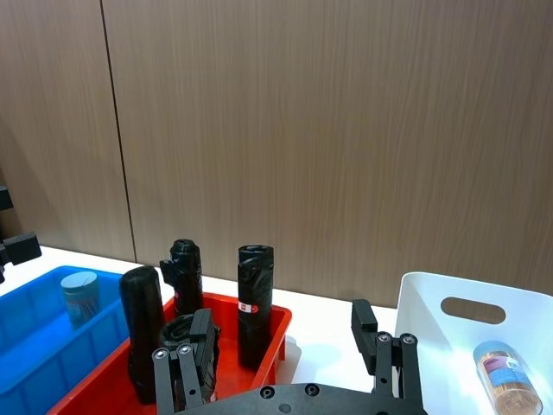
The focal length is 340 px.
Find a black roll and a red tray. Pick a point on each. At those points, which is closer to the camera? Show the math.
Black roll: pixel (256, 261), depth: about 41.8 cm
Red tray: pixel (104, 392), depth: about 36.3 cm
Compare the depths: 36.3 < 41.8
Answer: red tray
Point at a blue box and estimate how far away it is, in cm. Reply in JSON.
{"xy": [47, 356], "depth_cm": 37.8}
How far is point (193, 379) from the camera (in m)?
0.125
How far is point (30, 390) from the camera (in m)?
0.360
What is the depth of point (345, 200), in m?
0.563
